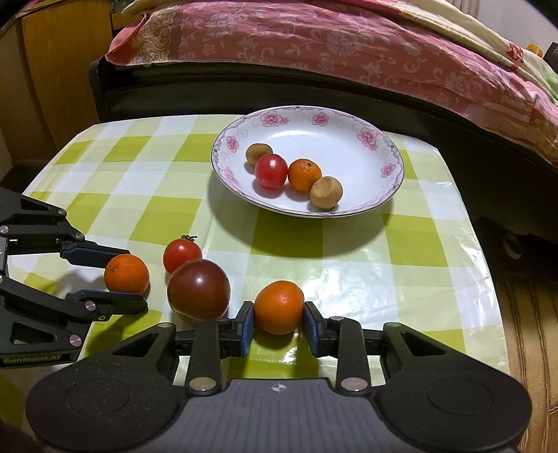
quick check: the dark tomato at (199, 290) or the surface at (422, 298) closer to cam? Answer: The dark tomato at (199, 290), by the look of it.
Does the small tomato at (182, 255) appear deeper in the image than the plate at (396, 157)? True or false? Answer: False.
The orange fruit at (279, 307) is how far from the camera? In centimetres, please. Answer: Maybe 13.2 centimetres.
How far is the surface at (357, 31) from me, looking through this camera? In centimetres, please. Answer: 22.9 centimetres.
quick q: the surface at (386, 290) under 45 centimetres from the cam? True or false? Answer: True.
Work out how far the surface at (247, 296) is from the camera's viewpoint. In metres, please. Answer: The surface at (247, 296) sits about 0.179 metres away.
